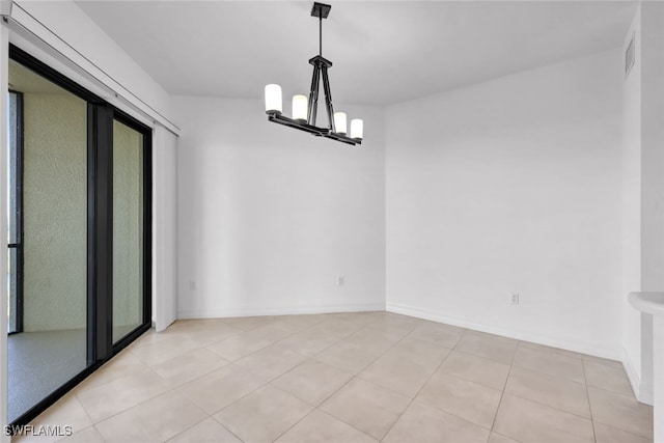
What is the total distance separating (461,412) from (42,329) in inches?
115

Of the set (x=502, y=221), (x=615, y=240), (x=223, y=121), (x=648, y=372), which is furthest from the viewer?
(x=223, y=121)

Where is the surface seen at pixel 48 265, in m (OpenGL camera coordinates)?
(-2.00, -0.31, -2.12)

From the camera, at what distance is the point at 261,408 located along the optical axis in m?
2.03

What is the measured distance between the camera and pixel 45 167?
2082 mm

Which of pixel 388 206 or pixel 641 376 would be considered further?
pixel 388 206

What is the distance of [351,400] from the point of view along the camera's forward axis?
2.11m

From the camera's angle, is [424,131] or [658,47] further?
[424,131]

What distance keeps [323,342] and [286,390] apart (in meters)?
0.90

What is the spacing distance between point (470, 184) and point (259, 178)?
260 cm

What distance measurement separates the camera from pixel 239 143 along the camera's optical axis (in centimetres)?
390

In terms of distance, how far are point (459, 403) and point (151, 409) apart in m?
2.09

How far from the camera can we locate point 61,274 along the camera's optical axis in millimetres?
2240

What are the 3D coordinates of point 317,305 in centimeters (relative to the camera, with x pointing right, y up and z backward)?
(-19, -114, -406)

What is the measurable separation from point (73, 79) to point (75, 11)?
17.7 inches

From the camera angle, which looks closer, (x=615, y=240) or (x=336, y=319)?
(x=615, y=240)

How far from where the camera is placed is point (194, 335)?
10.7 feet

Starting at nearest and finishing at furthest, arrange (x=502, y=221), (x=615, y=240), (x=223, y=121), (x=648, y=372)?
(x=648, y=372)
(x=615, y=240)
(x=502, y=221)
(x=223, y=121)

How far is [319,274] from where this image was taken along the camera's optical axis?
407 centimetres

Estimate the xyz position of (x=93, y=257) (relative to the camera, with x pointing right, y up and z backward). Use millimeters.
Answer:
(-1989, -303, -2512)

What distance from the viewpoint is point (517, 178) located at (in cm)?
321

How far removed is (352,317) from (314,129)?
2.60 meters

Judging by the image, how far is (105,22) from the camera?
2.34 meters
